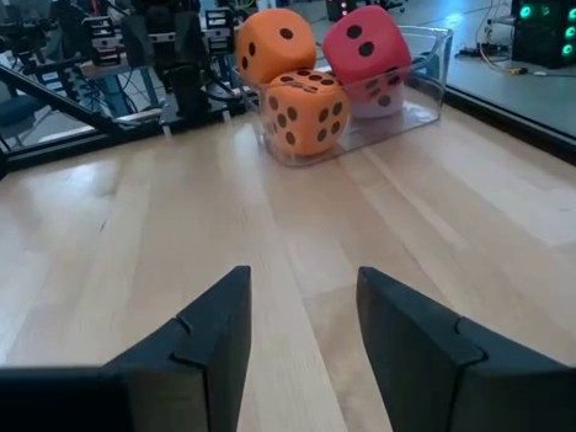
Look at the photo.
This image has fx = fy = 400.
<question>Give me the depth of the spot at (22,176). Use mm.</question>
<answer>648 millimeters</answer>
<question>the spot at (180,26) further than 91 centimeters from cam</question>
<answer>no</answer>
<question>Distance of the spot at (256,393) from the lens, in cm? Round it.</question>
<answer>24 centimeters</answer>
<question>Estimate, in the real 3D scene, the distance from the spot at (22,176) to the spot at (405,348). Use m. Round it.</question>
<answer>0.74 meters</answer>
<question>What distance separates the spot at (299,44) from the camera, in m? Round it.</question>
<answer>0.49 meters</answer>
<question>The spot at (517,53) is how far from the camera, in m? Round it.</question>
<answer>3.11 meters</answer>
